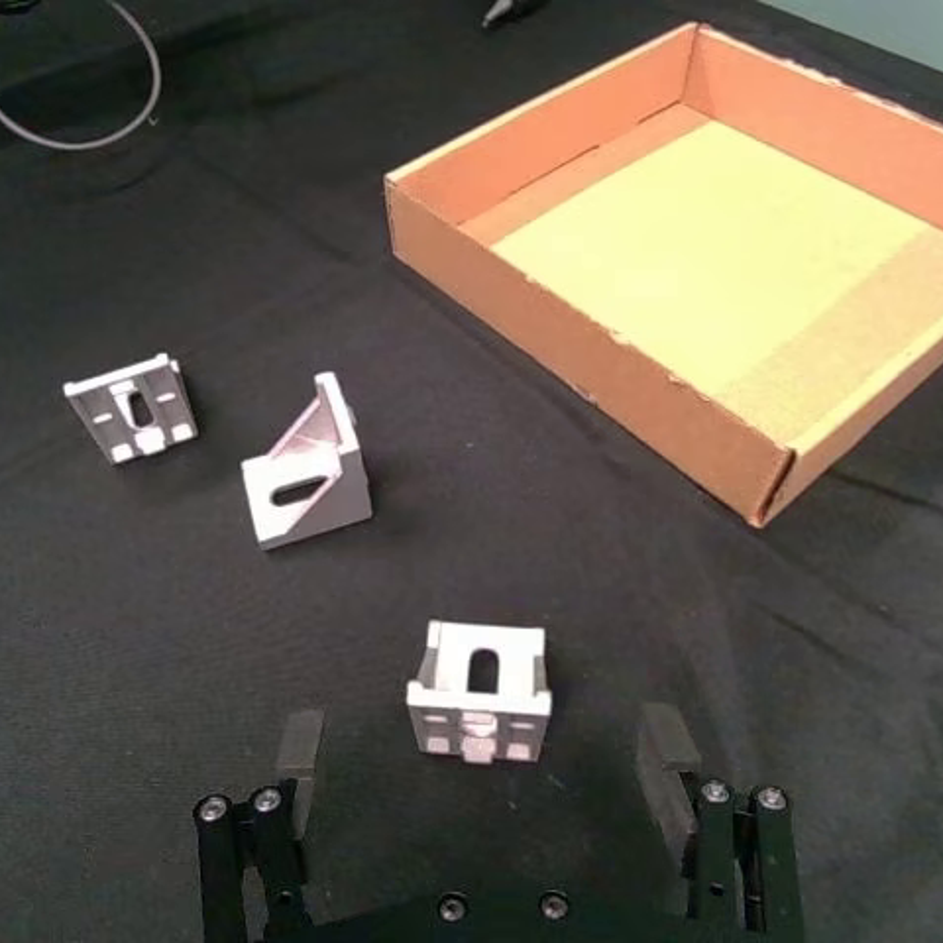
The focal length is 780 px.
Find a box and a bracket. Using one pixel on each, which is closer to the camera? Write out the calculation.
Box: pixel (737, 246), depth ≈ 34.6 cm
Bracket: pixel (136, 407), depth ≈ 27.4 cm
Comparison: 27.4 < 34.6
Answer: bracket
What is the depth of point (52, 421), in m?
0.303
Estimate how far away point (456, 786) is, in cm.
21.7
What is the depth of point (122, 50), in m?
0.481
